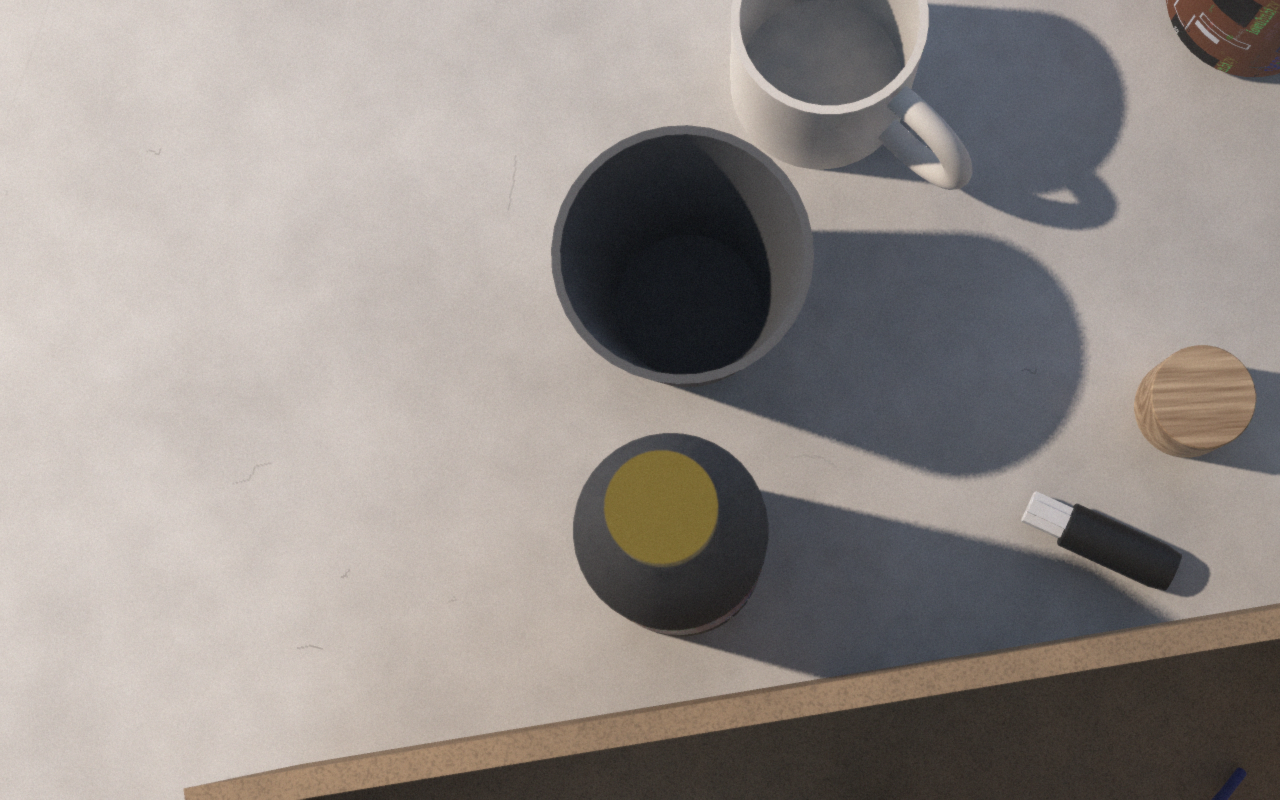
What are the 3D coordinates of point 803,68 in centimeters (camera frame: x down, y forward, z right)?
(-12.5, 81.6, 6.2)

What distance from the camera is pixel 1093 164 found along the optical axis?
0.811m

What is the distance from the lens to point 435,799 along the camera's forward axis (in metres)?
0.789

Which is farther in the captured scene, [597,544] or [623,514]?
[597,544]

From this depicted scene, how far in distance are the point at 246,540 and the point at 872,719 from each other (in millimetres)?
240

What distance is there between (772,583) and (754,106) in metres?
0.174

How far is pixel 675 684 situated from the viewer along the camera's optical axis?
31.23 inches

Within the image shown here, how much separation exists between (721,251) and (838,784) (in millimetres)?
200

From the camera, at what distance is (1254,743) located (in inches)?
30.67

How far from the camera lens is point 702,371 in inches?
31.62

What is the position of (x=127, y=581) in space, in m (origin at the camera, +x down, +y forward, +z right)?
(0.068, 0.806, -0.191)

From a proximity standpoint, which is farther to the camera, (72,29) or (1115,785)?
(72,29)

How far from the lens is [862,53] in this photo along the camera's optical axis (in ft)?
2.677

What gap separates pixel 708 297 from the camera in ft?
2.646

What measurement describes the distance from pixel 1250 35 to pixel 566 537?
30.4 centimetres

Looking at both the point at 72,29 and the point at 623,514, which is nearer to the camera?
the point at 623,514

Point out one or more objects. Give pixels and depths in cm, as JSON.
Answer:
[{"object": "mug", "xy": [839, 72], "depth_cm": 81.5}, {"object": "bottle", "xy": [671, 533], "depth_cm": 56.9}]

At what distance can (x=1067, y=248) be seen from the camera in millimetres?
807
